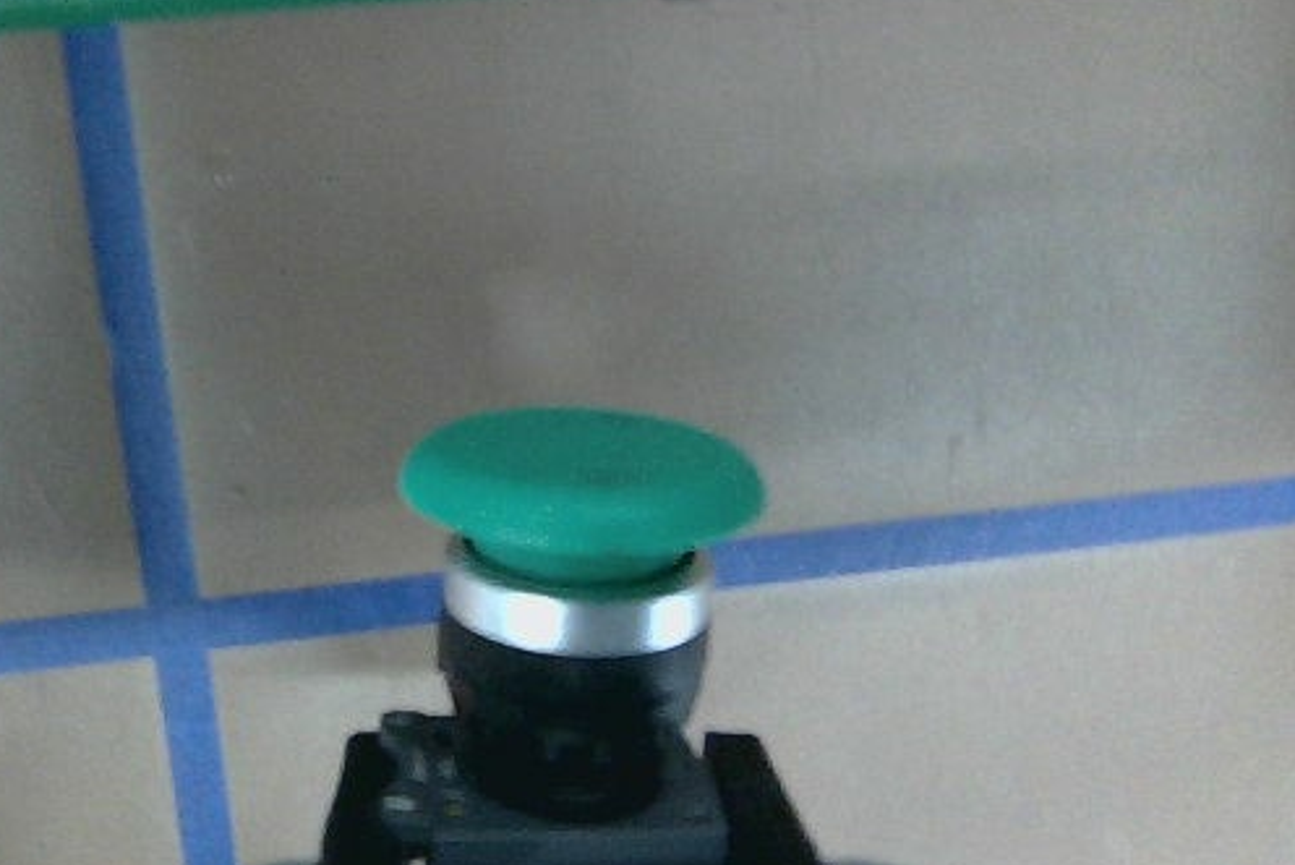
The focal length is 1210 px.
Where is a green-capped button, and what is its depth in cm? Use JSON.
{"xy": [565, 495], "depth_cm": 12.9}
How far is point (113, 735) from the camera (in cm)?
22.7
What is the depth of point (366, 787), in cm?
14.1
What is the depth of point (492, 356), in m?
0.223
